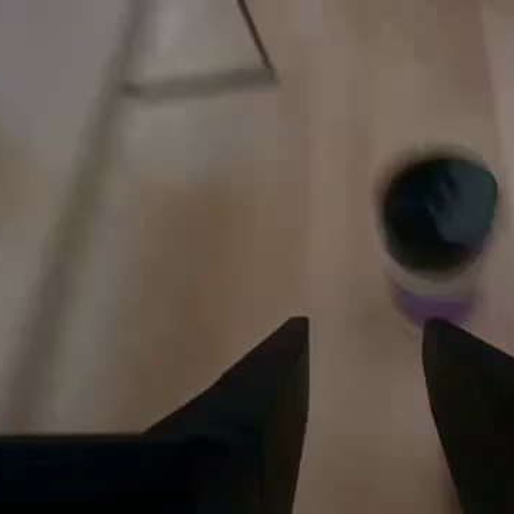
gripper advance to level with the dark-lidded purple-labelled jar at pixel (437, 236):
7 cm
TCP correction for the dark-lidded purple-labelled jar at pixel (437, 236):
Right 3 cm and up 0 cm
